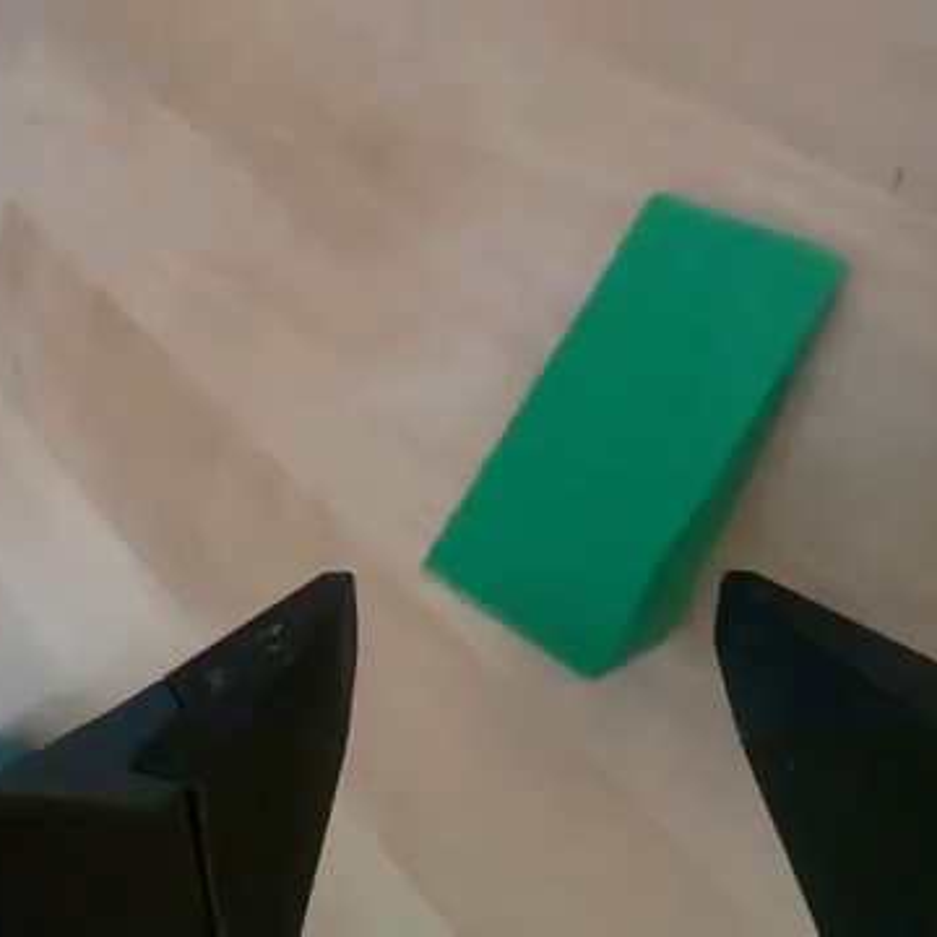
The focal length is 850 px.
Would you mind estimating how wide the green block is? 1.2 in
Compute the real length of the green block. 2.5 in
What's the distance from my viewpoint to the green block? 4.4 in
